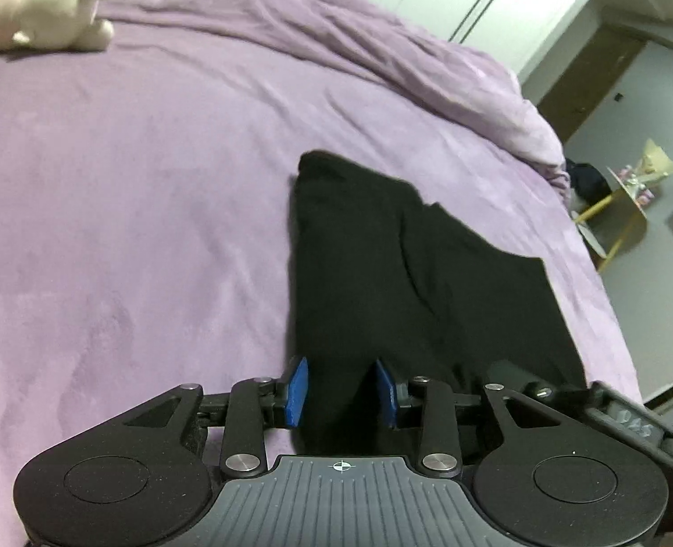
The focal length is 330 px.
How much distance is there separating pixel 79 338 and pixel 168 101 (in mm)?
284

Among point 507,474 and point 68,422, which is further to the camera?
point 68,422

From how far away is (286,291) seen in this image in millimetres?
215

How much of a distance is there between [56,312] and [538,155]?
3.337ft

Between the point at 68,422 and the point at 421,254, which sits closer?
the point at 68,422

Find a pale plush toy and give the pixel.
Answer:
(49, 21)

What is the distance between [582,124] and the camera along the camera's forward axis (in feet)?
7.06

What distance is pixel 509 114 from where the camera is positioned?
0.69m

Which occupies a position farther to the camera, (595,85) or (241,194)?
(595,85)

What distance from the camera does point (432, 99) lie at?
0.65 meters

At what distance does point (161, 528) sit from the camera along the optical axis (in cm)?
3.8

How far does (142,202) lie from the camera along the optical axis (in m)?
0.21

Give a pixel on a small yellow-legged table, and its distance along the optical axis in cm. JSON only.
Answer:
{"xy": [598, 208], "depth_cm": 148.4}

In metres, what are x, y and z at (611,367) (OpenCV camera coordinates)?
(0.411, 0.136, 0.359)

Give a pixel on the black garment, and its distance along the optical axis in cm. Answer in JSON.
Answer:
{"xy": [384, 267], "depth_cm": 22.6}

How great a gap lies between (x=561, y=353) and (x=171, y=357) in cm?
34.5

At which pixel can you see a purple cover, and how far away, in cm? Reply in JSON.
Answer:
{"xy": [138, 190], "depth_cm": 21.6}

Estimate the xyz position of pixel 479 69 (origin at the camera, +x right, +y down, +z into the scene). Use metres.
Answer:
(0.358, -0.521, 0.675)

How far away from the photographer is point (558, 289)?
1.325 ft

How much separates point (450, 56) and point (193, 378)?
0.82 meters

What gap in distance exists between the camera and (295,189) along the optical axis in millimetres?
265

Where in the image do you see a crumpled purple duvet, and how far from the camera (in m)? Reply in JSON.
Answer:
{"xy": [428, 70], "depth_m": 0.625}
